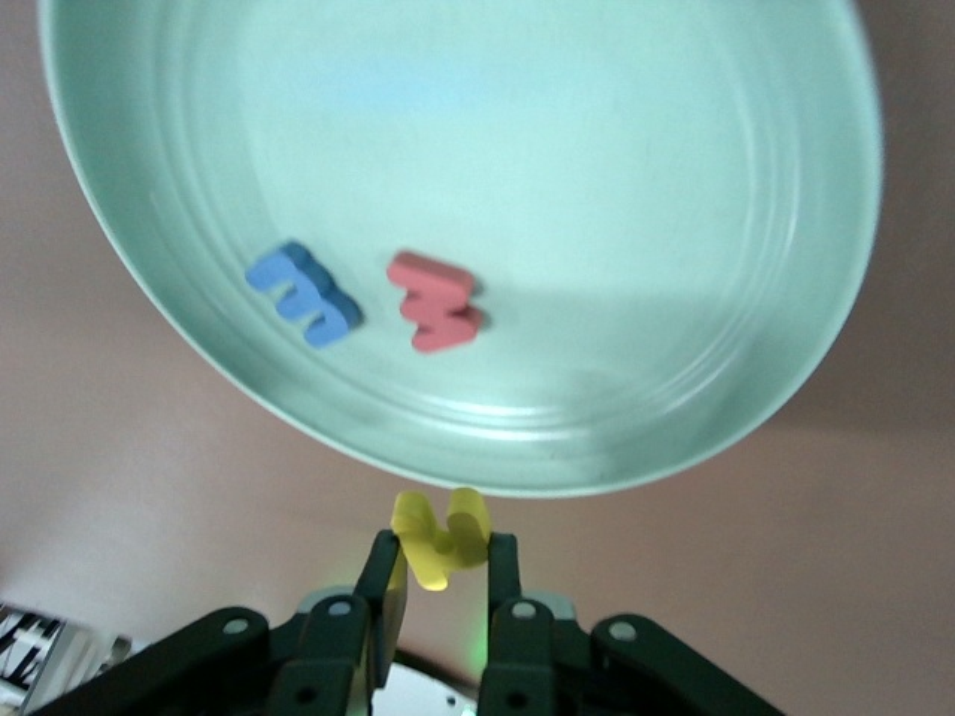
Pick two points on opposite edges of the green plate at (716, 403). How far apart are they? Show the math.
Real size ≈ 19.7 cm
Edges: (114, 249), (872, 249)
Size in pixels = 872 - 114 = 758 px
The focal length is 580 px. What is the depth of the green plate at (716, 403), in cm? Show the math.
Depth = focal length · real size / size in pixels = 580 · 19.7 / 758 = 15.1 cm
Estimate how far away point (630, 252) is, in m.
0.16
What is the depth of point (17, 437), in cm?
36.4
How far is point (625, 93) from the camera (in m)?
0.13
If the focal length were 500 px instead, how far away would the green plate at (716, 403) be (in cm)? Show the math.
Depth = focal length · real size / size in pixels = 500 · 19.7 / 758 = 13.0 cm
